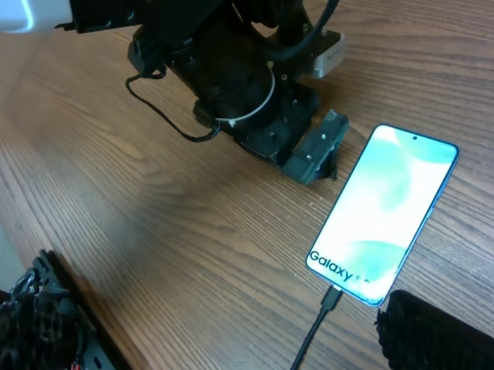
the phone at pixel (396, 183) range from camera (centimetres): 30.5
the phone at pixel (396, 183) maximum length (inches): 6.2
